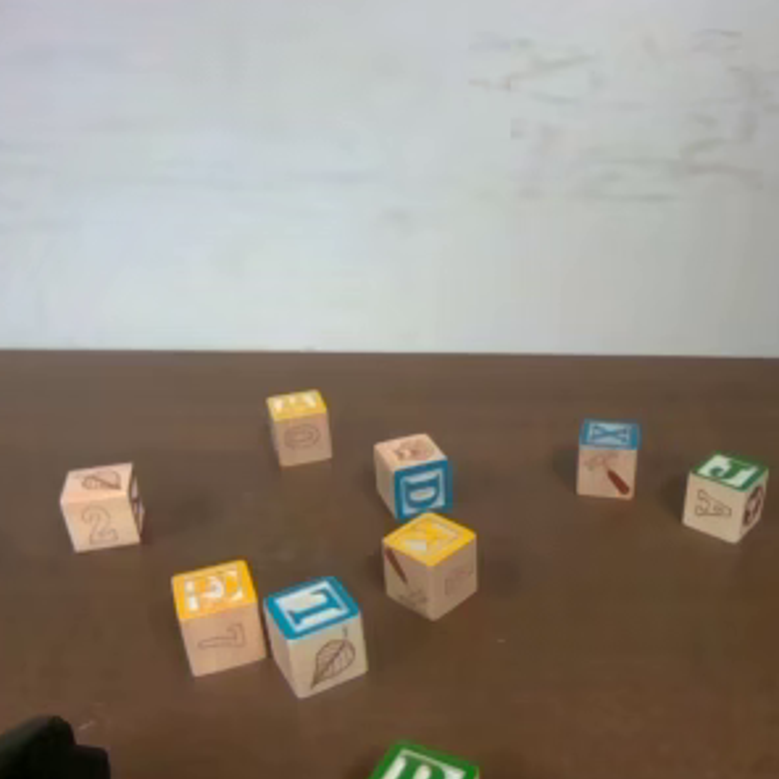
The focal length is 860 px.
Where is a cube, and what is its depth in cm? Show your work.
Pixel: (425, 548)
Opposite edges: (430, 514), (430, 617)
Span in pixels = 617 - 514 = 103 px
Physical span ~ 4.5 cm
Distance from the camera = focal length * physical span / span in pixels = 860 * 4.5 / 103 = 37.6 cm
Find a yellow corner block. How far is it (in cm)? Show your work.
Pixel: (209, 590)
Opposite edges: (174, 599), (250, 580)
Span in pixels = sqrt((250 - 174)**2 + (599 - 580)**2) = 78 px
Physical span ~ 3.0 cm
Distance from the camera = focal length * physical span / span in pixels = 860 * 3.0 / 78 = 33.1 cm
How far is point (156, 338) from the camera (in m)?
0.628
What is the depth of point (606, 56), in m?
0.525
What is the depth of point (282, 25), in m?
0.521
